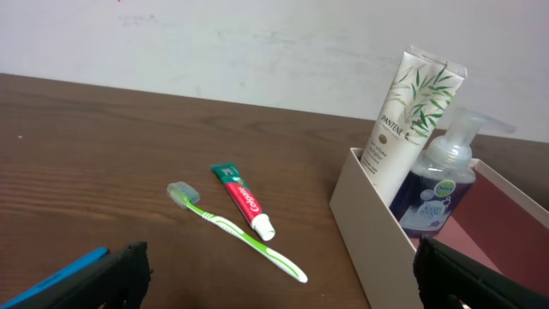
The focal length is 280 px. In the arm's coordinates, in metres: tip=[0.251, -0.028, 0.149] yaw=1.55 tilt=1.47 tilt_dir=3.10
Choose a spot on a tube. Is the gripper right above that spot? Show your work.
Tube: at (430, 77)
Going straight down, the gripper lands: below the image
Error right in the image ≈ 0.127 m
Error up in the image ≈ 0.175 m
Image right, in the arm's axes = (cos(yaw), sin(yaw)) = (cos(1.55), sin(1.55)) = (0.021, 1.000)
Image up, in the arm's axes = (-sin(yaw), cos(yaw)) = (-1.000, 0.021)
Move = error right × image right + error up × image up = 0.127 × (0.021, 1.000) + 0.175 × (-1.000, 0.021) = (-0.172, 0.131) m
New position = tip + move = (0.251, -0.028) + (-0.172, 0.131) = (0.079, 0.103) m
Length of the move = √((-0.172)² + 0.131²) = 0.216 m
Lined up (within 0.02 m)? 0.216 ≥ 0.02, so no
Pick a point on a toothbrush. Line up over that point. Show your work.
Toothbrush: at (184, 194)
Going straight down, the gripper lands: below the image
Error right in the image ≈ -0.079 m
Error up in the image ≈ 0.188 m
Image right, in the arm's axes = (cos(yaw), sin(yaw)) = (cos(1.55), sin(1.55)) = (0.021, 1.000)
Image up, in the arm's axes = (-sin(yaw), cos(yaw)) = (-1.000, 0.021)
Move = error right × image right + error up × image up = -0.079 × (0.021, 1.000) + 0.188 × (-1.000, 0.021) = (-0.190, -0.075) m
New position = tip + move = (0.251, -0.028) + (-0.190, -0.075) = (0.061, -0.103) m
Length of the move = √((-0.190)² + (-0.075)²) = 0.204 m
Already lined up (within 0.02 m)? 0.204 ≥ 0.02, so no
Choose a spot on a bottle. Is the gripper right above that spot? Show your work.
Bottle: at (441, 177)
Going straight down, the gripper lands: below the image
Error right in the image ≈ 0.193 m
Error up in the image ≈ 0.177 m
Image right, in the arm's axes = (cos(yaw), sin(yaw)) = (cos(1.55), sin(1.55)) = (0.021, 1.000)
Image up, in the arm's axes = (-sin(yaw), cos(yaw)) = (-1.000, 0.021)
Move = error right × image right + error up × image up = 0.193 × (0.021, 1.000) + 0.177 × (-1.000, 0.021) = (-0.173, 0.197) m
New position = tip + move = (0.251, -0.028) + (-0.173, 0.197) = (0.078, 0.169) m
Length of the move = √((-0.173)² + 0.197²) = 0.262 m
Lined up (within 0.02 m)? 0.262 ≥ 0.02, so no
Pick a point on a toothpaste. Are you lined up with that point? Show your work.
Toothpaste: at (226, 171)
Going straight down, the gripper lands: below the image
Error right in the image ≈ -0.038 m
Error up in the image ≈ 0.244 m
Image right, in the arm's axes = (cos(yaw), sin(yaw)) = (cos(1.55), sin(1.55)) = (0.021, 1.000)
Image up, in the arm's axes = (-sin(yaw), cos(yaw)) = (-1.000, 0.021)
Move = error right × image right + error up × image up = -0.038 × (0.021, 1.000) + 0.244 × (-1.000, 0.021) = (-0.245, -0.033) m
New position = tip + move = (0.251, -0.028) + (-0.245, -0.033) = (0.006, -0.061) m
Length of the move = √((-0.245)² + (-0.033)²) = 0.247 m
Lined up (within 0.02 m)? 0.247 ≥ 0.02, so no
